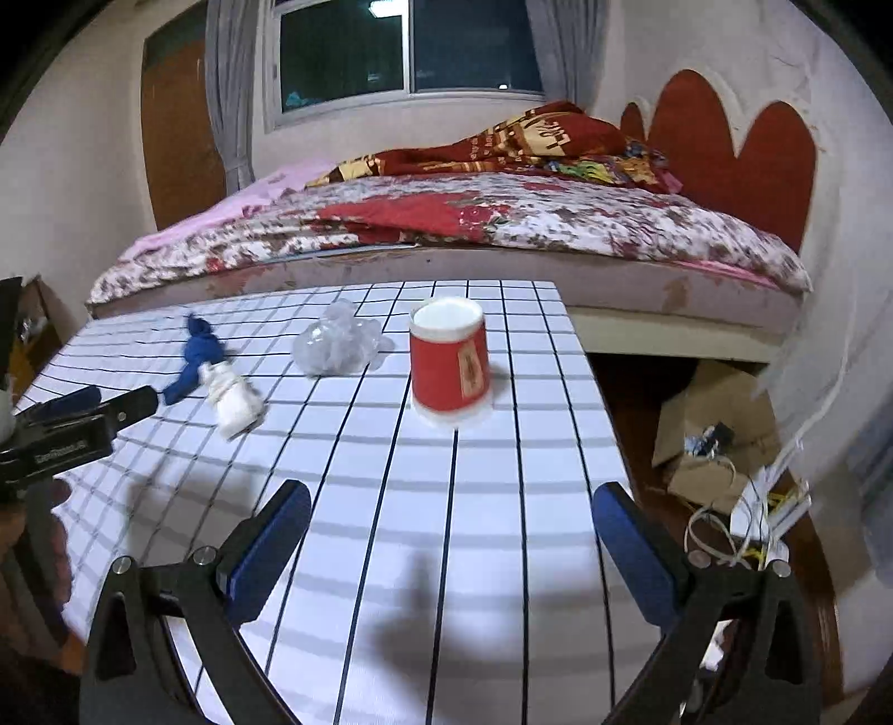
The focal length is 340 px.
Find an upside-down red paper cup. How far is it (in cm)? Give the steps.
Position in the image: (450, 363)
Opposite edges: (447, 297), (454, 423)
Size in the image = sqrt((454 - 447)^2 + (423 - 297)^2) = 126 px
Actual size: about 9.4 cm
Depth = focal length * actual size / size in the image = 340 * 9.4 / 126 = 25.4 cm
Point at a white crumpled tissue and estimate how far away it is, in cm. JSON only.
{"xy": [235, 399], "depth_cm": 26.1}
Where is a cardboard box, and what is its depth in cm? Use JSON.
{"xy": [715, 424], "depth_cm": 73.6}
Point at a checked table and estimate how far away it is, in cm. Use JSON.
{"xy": [475, 530], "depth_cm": 19.3}
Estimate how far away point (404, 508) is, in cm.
20.8
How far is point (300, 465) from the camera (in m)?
0.238
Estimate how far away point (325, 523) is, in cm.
20.0
